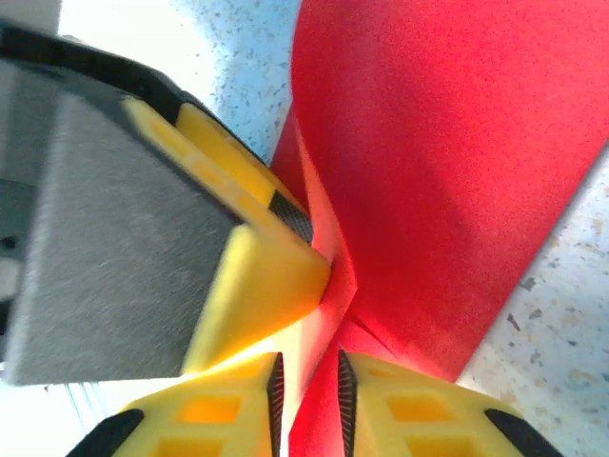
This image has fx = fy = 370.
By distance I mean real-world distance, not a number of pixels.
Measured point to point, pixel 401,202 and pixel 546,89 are 4 centimetres apart.
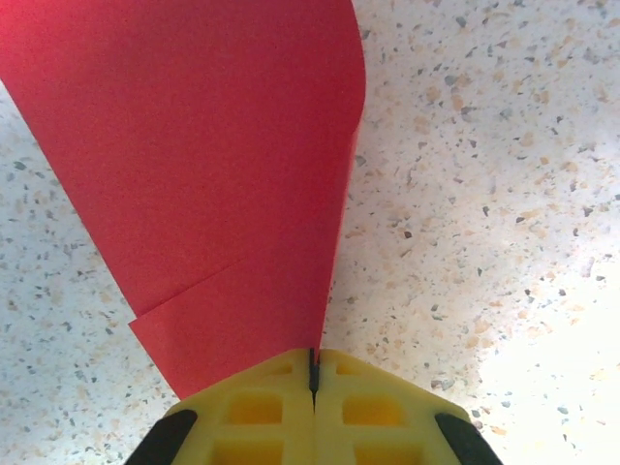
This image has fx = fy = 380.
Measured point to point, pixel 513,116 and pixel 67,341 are 16 centimetres apart.
